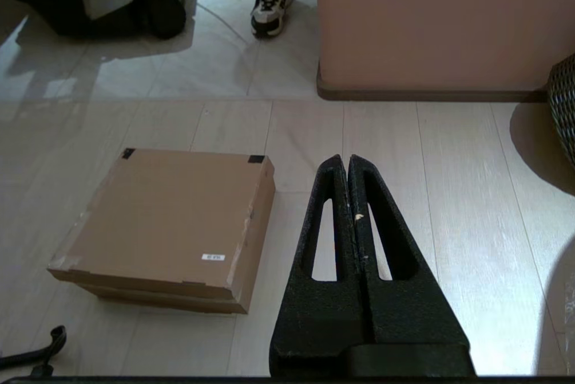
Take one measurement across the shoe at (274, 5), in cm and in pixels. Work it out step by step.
Actual span ≈ 10.6 cm
Edge pixels: (256, 0), (286, 9)
Apparent span = √((286 − 256)² + (9 − 0)²) = 31 px
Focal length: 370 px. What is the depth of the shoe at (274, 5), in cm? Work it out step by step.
Depth = focal length × actual span / apparent span = 370 × 10.6 / 31 = 126.5 cm
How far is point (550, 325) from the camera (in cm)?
68.7
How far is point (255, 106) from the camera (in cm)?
106.0
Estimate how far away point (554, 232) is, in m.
0.789
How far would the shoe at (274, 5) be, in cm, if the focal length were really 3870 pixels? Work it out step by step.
Depth = focal length × actual span / apparent span = 3870 × 10.6 / 31 = 1323.3 cm
